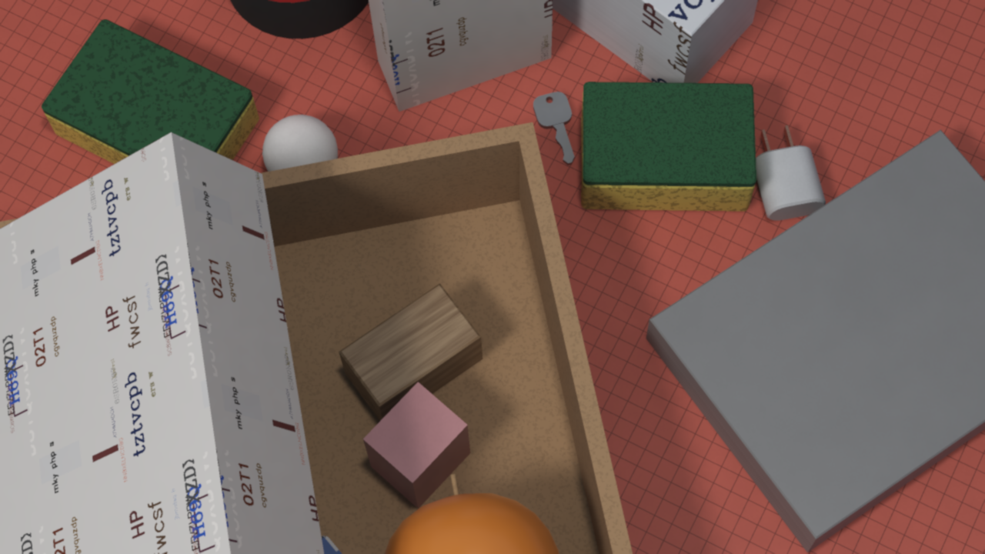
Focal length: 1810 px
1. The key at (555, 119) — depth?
Close to 98.4 centimeters.
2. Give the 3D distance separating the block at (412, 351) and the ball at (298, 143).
Around 13.0 centimeters.
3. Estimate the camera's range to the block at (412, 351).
That's 89.8 centimeters.
